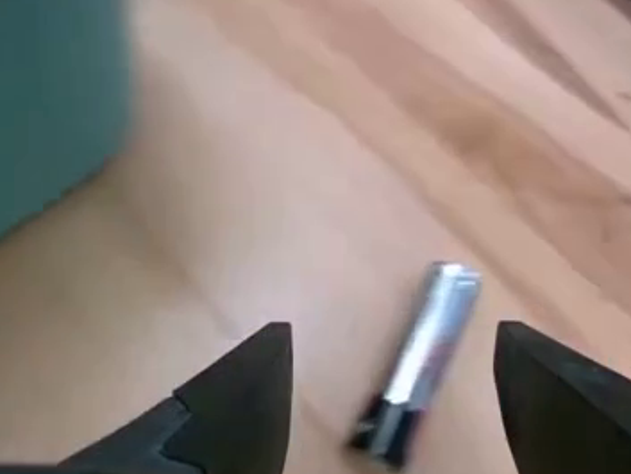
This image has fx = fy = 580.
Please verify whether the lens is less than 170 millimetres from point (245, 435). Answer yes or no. yes
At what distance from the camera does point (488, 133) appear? 167 millimetres
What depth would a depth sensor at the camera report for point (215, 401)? 73 millimetres
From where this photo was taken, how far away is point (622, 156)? 168 millimetres
